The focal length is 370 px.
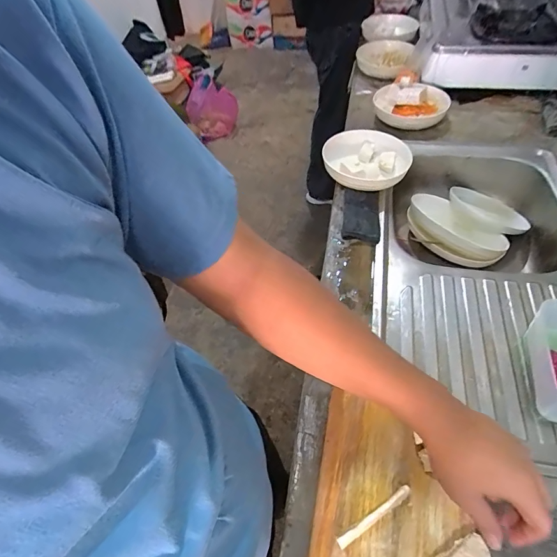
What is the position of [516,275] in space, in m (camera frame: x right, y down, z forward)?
(0.423, -0.002, 0.630)

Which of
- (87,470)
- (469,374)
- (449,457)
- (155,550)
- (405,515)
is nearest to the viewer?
(87,470)

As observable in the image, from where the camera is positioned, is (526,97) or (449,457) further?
(526,97)

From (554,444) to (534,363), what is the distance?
0.127 meters

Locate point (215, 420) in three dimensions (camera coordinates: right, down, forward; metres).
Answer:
(-0.053, 0.124, 0.308)

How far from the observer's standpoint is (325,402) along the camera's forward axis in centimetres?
51.0

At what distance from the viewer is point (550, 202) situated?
836 mm

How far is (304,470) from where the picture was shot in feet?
1.499

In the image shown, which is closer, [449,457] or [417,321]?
[449,457]

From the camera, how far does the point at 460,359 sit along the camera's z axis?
0.552m

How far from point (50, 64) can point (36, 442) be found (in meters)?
0.170

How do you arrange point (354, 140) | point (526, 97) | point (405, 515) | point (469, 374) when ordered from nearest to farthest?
point (405, 515) < point (469, 374) < point (354, 140) < point (526, 97)

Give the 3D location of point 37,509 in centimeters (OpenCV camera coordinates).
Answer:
(-11.3, 11.0, 16.9)

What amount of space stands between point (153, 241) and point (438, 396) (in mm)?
259

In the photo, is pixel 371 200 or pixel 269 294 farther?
pixel 371 200

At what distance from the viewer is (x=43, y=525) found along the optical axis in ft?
0.561

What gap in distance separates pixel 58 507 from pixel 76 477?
0.048 ft

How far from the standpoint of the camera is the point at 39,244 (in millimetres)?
166

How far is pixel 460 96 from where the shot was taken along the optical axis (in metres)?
1.072

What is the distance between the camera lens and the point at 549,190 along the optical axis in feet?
2.686

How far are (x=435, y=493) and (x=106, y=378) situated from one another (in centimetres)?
40.4

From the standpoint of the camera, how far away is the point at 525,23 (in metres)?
1.084

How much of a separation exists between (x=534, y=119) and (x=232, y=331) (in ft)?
3.936
